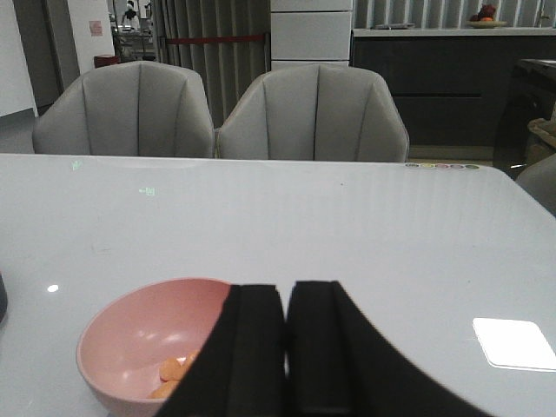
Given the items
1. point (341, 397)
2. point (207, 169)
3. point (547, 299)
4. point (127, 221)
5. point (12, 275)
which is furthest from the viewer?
point (207, 169)

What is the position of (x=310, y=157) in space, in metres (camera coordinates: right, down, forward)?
(0.096, -0.113, 1.174)

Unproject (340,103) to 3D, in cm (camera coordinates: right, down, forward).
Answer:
(16.9, -24.9, 112.5)

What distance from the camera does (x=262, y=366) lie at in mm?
79

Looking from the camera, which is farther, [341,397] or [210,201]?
[210,201]

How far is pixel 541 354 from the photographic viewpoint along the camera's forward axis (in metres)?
0.374

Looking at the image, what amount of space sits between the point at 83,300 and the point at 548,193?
737mm

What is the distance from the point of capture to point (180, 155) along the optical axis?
1.164 metres

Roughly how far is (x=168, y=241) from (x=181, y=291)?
0.201m

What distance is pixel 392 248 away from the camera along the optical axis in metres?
0.546

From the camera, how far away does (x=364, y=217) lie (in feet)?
2.071

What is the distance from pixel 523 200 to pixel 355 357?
72.0 cm

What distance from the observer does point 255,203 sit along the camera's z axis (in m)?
0.683

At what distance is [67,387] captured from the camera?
34.3 centimetres

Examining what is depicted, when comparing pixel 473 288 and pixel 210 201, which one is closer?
pixel 473 288

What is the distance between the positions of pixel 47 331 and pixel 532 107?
192.2 centimetres

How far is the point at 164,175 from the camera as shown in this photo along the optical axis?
811mm

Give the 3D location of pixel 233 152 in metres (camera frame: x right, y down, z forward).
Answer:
(-0.109, -0.119, 1.101)

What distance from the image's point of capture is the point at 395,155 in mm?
1016

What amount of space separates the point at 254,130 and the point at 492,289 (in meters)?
0.779

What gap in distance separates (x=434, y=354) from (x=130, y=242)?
0.389 m

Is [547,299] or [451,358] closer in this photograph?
[451,358]

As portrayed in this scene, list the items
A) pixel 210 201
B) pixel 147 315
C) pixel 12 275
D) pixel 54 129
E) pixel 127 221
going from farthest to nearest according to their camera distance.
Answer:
1. pixel 54 129
2. pixel 210 201
3. pixel 127 221
4. pixel 12 275
5. pixel 147 315
